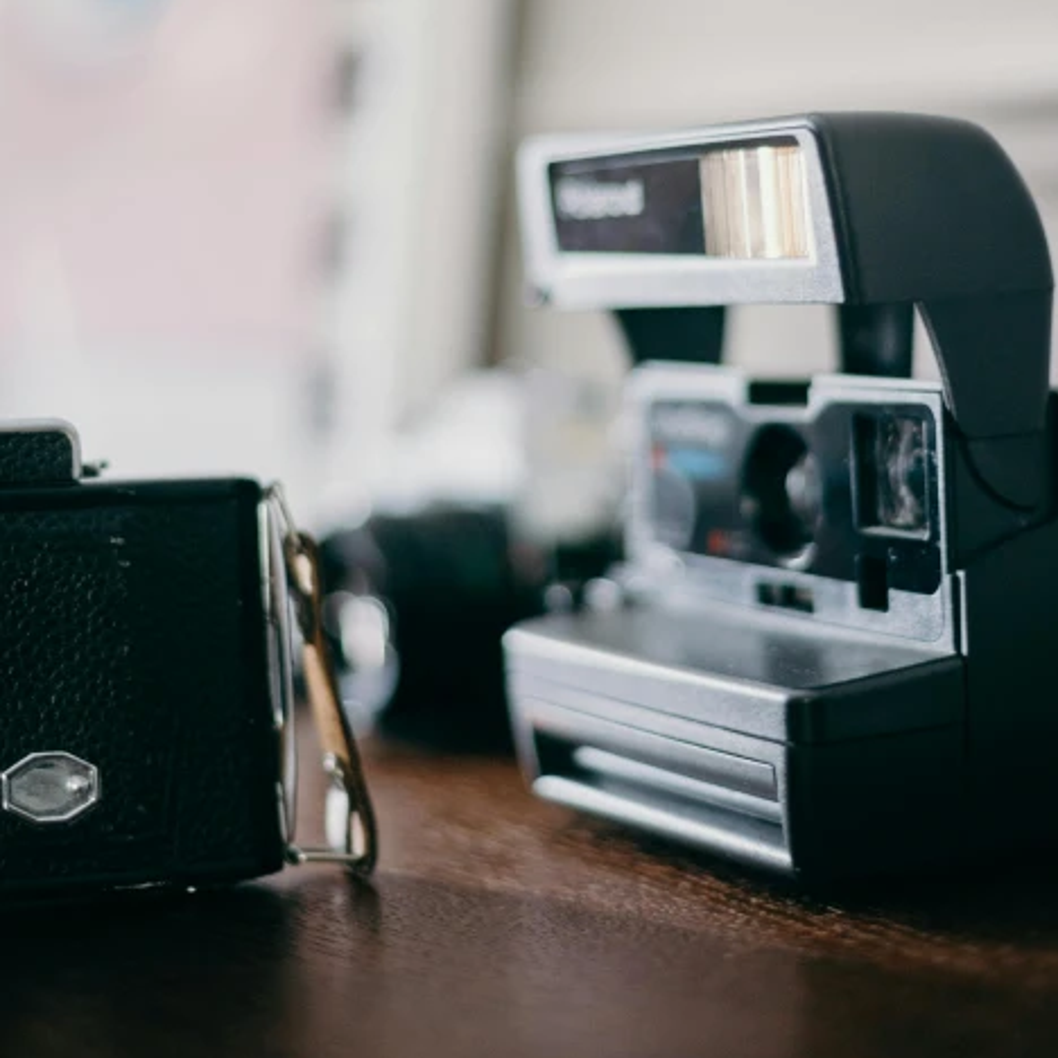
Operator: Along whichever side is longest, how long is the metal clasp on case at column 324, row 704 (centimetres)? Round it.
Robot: It measures roughly 7cm.
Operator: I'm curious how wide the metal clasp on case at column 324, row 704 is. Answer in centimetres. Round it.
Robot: Maybe 1cm.
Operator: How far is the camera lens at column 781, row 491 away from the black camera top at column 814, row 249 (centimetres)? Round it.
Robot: 8cm or so.
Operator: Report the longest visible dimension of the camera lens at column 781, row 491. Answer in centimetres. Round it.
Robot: Best guess, 3cm.
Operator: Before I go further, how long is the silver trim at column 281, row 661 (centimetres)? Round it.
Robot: It measures roughly 6cm.
